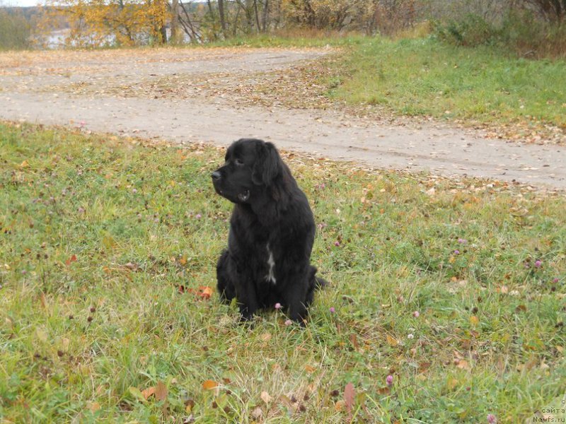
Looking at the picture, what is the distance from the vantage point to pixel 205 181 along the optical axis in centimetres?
739

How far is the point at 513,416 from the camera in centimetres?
273

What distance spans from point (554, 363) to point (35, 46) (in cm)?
3858

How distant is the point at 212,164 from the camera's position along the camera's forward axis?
8102 millimetres

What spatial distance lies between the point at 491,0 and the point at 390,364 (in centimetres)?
1701

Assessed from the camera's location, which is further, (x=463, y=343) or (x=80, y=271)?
(x=80, y=271)

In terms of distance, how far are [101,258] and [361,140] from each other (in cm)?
655

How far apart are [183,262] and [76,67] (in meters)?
15.7

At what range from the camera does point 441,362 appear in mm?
3518

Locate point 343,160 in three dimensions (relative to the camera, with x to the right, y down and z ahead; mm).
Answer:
(1042, -896, 9133)

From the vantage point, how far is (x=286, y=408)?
279cm

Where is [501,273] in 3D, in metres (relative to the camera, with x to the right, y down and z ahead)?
(2.03, 0.57, 4.91)

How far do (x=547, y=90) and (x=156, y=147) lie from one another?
949 centimetres

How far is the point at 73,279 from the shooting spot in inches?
179

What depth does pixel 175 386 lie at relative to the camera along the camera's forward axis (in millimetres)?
2936

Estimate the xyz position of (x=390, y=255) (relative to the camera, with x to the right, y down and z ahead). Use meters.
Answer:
(1.07, 0.44, 5.32)

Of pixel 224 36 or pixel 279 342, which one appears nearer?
pixel 279 342

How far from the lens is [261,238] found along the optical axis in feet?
12.7

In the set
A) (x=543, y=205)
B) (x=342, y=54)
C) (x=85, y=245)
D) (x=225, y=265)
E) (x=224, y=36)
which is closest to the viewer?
(x=225, y=265)

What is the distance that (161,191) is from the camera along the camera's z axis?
22.8 feet

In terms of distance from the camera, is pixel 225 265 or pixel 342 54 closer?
pixel 225 265

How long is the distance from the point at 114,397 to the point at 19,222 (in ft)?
11.8

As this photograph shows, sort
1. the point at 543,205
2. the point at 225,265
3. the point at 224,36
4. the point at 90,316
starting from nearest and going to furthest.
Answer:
the point at 90,316
the point at 225,265
the point at 543,205
the point at 224,36
